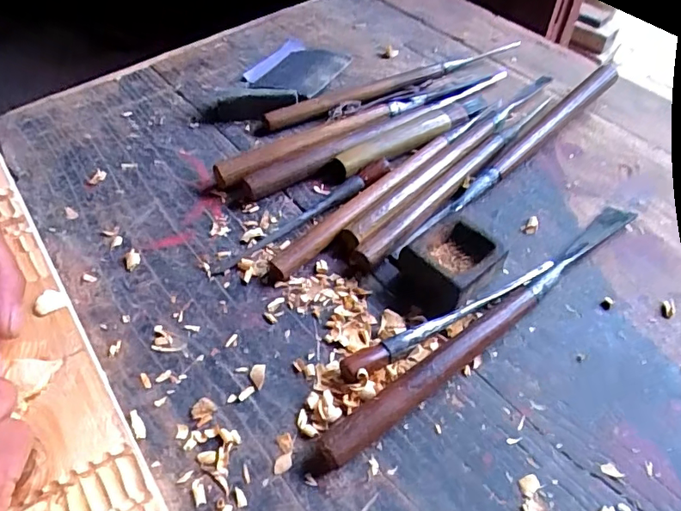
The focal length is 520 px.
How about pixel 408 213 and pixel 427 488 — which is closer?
pixel 427 488

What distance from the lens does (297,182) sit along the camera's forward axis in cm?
38.4

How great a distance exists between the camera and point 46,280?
29.3cm

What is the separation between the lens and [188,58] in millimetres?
505

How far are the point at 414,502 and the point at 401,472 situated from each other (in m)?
0.014

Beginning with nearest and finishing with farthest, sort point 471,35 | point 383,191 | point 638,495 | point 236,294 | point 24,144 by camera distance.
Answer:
point 638,495 → point 236,294 → point 383,191 → point 24,144 → point 471,35

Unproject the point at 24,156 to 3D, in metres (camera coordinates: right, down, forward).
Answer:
(-0.246, -0.077, 0.406)

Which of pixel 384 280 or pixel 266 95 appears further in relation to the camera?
pixel 266 95

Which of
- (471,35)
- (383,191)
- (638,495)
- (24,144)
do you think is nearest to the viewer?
(638,495)

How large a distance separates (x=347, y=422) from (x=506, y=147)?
0.819ft

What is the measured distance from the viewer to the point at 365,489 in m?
0.248

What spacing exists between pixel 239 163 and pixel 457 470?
9.76 inches

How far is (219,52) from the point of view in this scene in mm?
507

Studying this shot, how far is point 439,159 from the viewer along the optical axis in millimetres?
383

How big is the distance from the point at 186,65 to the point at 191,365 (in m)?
0.325

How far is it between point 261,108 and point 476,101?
0.179 m

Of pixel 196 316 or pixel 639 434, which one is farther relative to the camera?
pixel 196 316

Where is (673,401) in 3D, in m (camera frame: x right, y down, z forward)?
(0.176, 0.077, 0.275)

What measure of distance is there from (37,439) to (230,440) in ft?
0.279

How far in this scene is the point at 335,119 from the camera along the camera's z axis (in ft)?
1.349

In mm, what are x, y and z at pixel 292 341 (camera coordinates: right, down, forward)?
(-28, 49, 301)

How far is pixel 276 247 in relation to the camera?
1.124 ft

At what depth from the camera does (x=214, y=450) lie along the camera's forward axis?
258 millimetres
